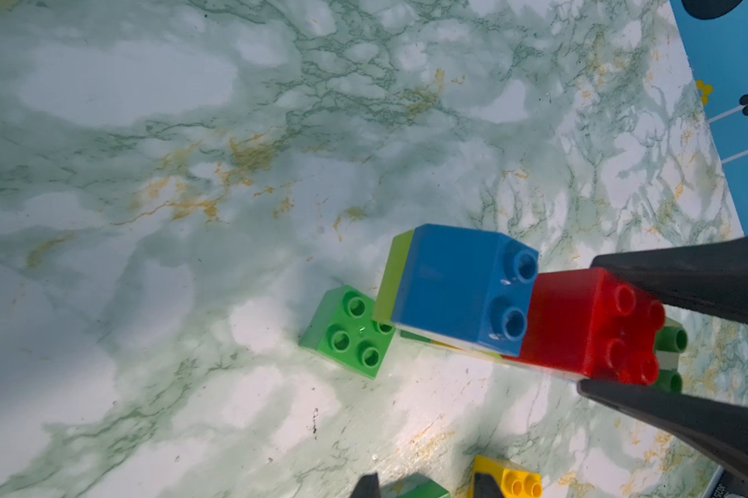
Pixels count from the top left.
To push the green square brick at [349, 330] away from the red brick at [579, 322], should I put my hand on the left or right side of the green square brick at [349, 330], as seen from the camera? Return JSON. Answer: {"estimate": "right"}
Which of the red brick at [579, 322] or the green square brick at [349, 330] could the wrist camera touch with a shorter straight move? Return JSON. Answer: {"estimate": "the red brick"}
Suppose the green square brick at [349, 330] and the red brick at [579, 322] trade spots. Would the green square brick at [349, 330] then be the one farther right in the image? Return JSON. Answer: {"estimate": "yes"}
